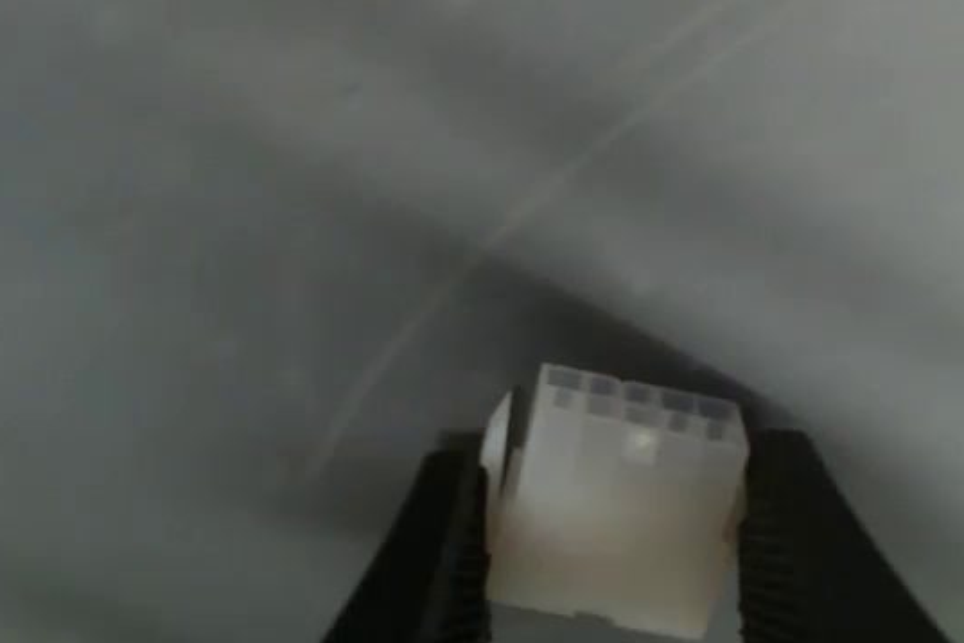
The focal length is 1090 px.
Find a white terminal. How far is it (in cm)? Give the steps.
Pixel: (618, 512)
Edges: (507, 480), (736, 525)
Size in the image = √((736 − 507)² + (525 − 480)²) = 233 px
True size ≈ 2.5 cm
Distance = focal length × true size / size in the image = 1090 × 2.5 / 233 = 11.7 cm
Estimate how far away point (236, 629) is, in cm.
14.4
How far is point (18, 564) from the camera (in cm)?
14.2
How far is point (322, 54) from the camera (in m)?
0.110
